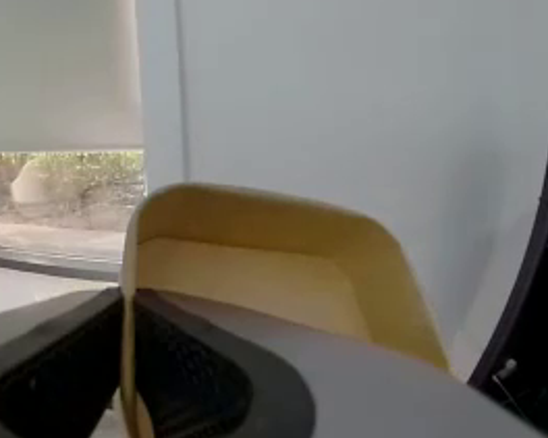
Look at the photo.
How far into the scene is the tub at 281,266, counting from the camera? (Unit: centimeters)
Looks like 19.1 cm.
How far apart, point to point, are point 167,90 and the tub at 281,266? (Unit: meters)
roughly 0.572 m
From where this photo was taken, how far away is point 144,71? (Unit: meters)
0.592 m, roughly.
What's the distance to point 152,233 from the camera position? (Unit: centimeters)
About 15.2 cm from the camera.
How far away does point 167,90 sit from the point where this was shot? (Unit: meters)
Maybe 0.619 m.
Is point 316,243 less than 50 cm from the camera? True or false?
true
